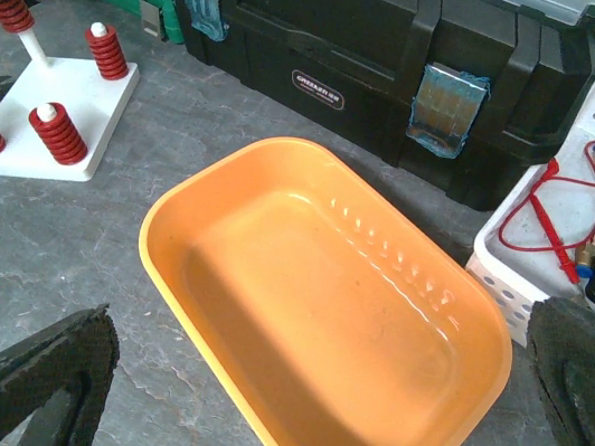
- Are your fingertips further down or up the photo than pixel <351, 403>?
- Up.
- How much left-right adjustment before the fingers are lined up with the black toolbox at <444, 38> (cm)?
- Right by 9 cm.
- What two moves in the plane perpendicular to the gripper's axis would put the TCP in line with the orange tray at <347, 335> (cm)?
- Right by 3 cm, down by 18 cm.
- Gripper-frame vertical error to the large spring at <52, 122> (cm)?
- Down by 5 cm.
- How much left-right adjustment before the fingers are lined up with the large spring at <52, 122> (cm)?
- Left by 22 cm.
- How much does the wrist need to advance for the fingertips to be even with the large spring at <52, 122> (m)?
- 0.27 m.
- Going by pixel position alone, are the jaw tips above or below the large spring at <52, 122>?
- Below.
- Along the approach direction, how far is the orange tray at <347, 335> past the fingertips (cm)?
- 16 cm.
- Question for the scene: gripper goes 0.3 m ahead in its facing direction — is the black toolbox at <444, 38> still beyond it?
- No.
